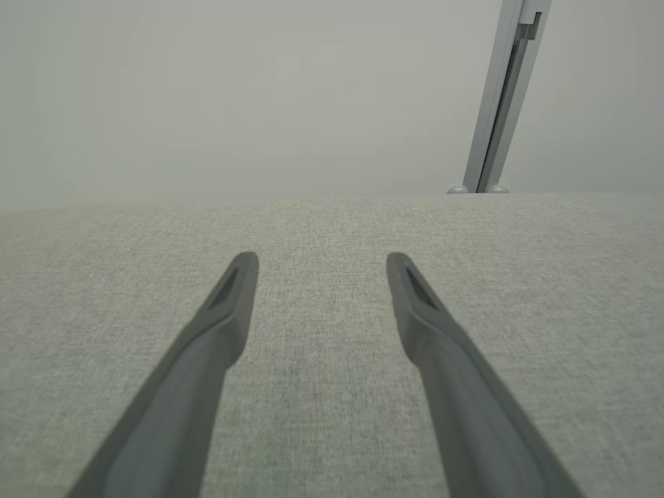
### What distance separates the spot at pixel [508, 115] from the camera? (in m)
0.520 m

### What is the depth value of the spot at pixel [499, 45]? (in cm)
46.3 cm

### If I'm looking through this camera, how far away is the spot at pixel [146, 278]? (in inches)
7.4 in

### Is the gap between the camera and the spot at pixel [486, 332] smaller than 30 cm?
yep

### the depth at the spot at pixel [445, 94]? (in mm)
498 mm

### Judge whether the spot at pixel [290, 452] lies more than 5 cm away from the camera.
yep

